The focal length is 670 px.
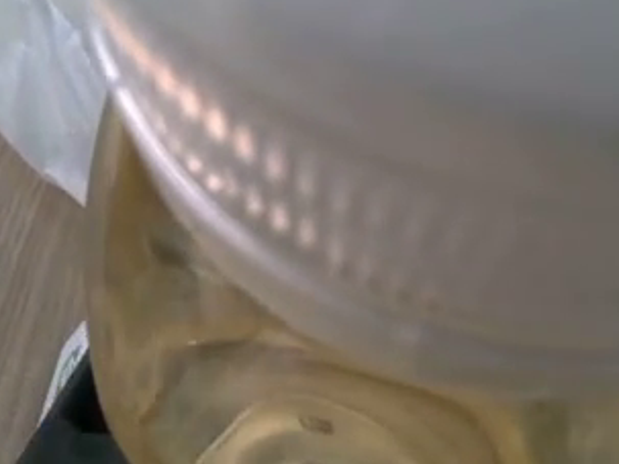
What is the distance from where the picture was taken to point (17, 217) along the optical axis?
0.922ft

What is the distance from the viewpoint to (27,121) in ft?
0.97

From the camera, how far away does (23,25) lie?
0.28 m

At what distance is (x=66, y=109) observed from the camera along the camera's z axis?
0.916 feet

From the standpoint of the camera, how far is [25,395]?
230mm
